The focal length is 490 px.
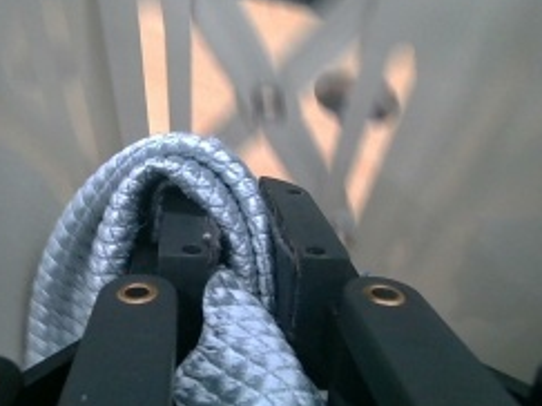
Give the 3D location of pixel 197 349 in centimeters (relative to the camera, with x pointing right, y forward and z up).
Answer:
(-1.1, 7.2, -2.2)

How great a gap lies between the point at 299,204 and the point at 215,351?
38mm

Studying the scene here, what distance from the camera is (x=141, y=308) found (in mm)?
68

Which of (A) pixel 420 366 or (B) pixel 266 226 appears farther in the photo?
(B) pixel 266 226

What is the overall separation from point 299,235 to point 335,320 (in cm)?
1.6

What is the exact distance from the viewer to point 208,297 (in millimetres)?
80

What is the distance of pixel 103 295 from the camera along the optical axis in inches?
2.74

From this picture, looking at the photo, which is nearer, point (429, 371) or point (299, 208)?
point (429, 371)

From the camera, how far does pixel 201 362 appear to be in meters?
0.07

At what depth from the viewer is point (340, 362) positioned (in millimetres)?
76

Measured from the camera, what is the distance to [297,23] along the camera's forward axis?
13.88 inches

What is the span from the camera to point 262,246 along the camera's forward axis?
9.4cm

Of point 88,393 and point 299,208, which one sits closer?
point 88,393

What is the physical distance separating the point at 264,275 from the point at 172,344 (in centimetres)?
3.4

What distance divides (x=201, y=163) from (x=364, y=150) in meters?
0.19

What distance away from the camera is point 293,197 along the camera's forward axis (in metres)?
0.10

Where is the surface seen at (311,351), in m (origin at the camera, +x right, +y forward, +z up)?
(0.006, 0.083, -0.025)
